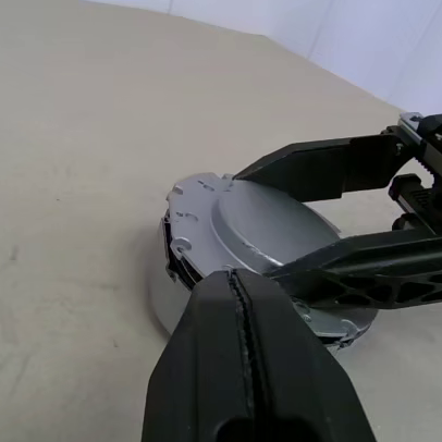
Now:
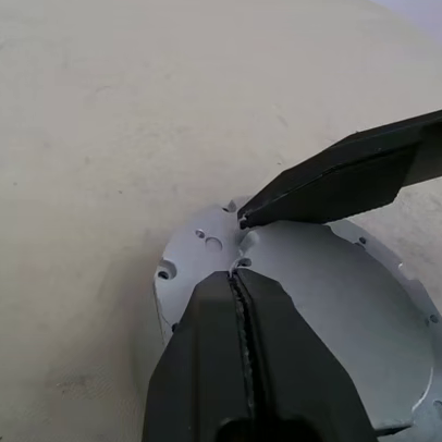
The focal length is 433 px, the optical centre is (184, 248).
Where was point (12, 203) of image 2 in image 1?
[84, 200]
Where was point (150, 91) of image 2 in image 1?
[187, 151]
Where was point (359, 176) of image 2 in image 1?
[313, 174]
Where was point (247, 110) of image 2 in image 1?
hidden
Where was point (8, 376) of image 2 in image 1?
[73, 285]
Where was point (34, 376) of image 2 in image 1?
[89, 288]
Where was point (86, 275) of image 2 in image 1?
[129, 245]
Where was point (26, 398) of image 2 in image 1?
[83, 298]
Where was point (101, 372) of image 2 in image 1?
[133, 296]
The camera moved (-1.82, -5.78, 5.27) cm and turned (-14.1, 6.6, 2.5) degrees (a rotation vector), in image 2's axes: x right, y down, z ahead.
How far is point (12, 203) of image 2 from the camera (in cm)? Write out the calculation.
In image 1: (84, 200)
Lens distortion: small
With the camera's turn undone = (84, 200) rotated by (14.1, -6.6, -2.5) degrees = (17, 89)
Shift in y = 89 - 203 = -114 px
Pixels from centre = 89 - 248 = -159 px
Depth = (focal length × move down - pixels from centre × move ahead) / shift = (433 × (-5.78) - (-159) × 5.27) / (-114) = (-2502.74 - (-837.93)) / (-114) = -1664.81 / (-114) = 14.6 cm
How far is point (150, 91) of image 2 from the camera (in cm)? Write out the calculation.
In image 1: (187, 151)
Lens distortion: small
With the camera's turn undone = (187, 151) rotated by (14.1, -6.6, -2.5) degrees = (127, 30)
Shift in y = 30 - 91 = -61 px
Pixels from centre = 30 - 248 = -218 px
Depth = (focal length × move down - pixels from centre × move ahead) / shift = (433 × (-5.78) - (-218) × 5.27) / (-61) = (-2502.74 - (-1148.86)) / (-61) = -1353.88 / (-61) = 22.2 cm
